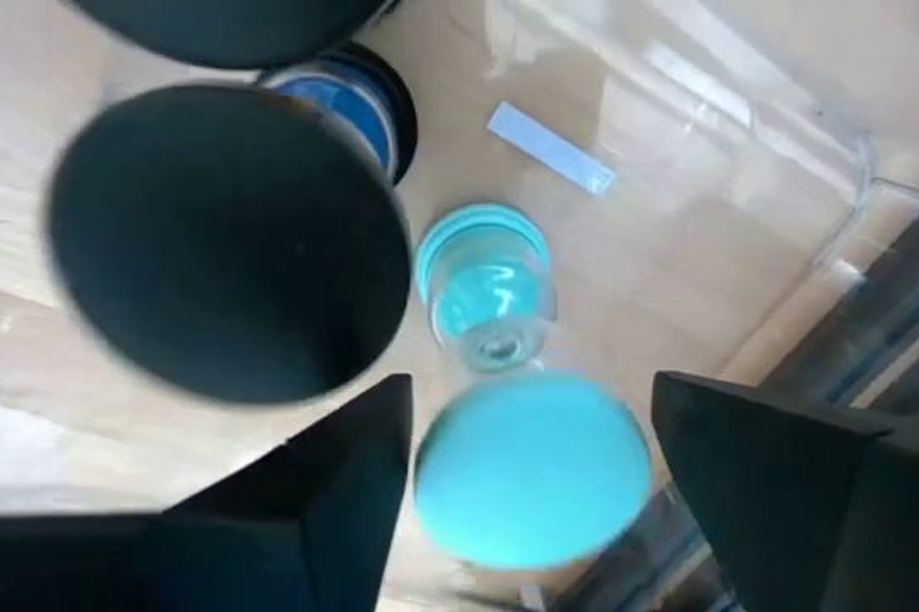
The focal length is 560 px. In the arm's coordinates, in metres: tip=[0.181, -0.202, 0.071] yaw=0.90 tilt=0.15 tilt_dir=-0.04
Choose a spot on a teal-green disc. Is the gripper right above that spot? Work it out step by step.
Teal-green disc: pixel (531, 469)
Spot straight below the gripper: (540, 399)
Gap right in the picture ≈ -0.005 m
Gap up in the picture ≈ -0.002 m
Picture right, in the arm's axes = (cos(yaw), sin(yaw)) = (cos(0.90), sin(0.90)) = (0.622, 0.783)
Picture up, in the arm's axes = (-sin(yaw), cos(yaw)) = (-0.783, 0.622)
Move = gap right × picture right + gap up × picture up = -0.005 × (0.622, 0.783) + (-0.002) × (-0.783, 0.622) = (-0.002, -0.005) m
Goal = tip + move = (0.181, -0.202) + (-0.002, -0.005) = (0.179, -0.207) m
Length of the move = √((-0.002)² + (-0.005)²) = 0.005 m
Lined up (within 0.02 m)? 0.005 < 0.02, so yes
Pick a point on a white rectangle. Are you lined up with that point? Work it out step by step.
White rectangle: pixel (551, 149)
Spot straight below the gripper: (540, 399)
Gap right in the picture ≈ 0.016 m
Gap up in the picture ≈ 0.031 m
Picture right, in the arm's axes = (cos(yaw), sin(yaw)) = (cos(0.90), sin(0.90)) = (0.622, 0.783)
Picture up, in the arm's axes = (-sin(yaw), cos(yaw)) = (-0.783, 0.622)
Move = gap right × picture right + gap up × picture up = 0.016 × (0.622, 0.783) + 0.031 × (-0.783, 0.622) = (-0.014, 0.032) m
Goal = tip + move = (0.181, -0.202) + (-0.014, 0.032) = (0.167, -0.170) m
Length of the move = √((-0.014)² + 0.032²) = 0.035 m
Lined up (within 0.02 m)? 0.035 ≥ 0.02, so no
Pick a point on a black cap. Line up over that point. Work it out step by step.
Black cap: pixel (224, 239)
Spot straight below the gripper: (540, 399)
Gap right in the picture ≈ -0.046 m
Gap up in the picture ≈ 0.042 m
Picture right, in the arm's axes = (cos(yaw), sin(yaw)) = (cos(0.90), sin(0.90)) = (0.622, 0.783)
Picture up, in the arm's axes = (-sin(yaw), cos(yaw)) = (-0.783, 0.622)
Move = gap right × picture right + gap up × picture up = -0.046 × (0.622, 0.783) + 0.042 × (-0.783, 0.622) = (-0.061, -0.010) m
Goal = tip + move = (0.181, -0.202) + (-0.061, -0.010) = (0.120, -0.212) m
Length of the move = √((-0.061)² + (-0.010)²) = 0.062 m
Lined up before moving (within 0.02 m)? 0.062 ≥ 0.02, so no
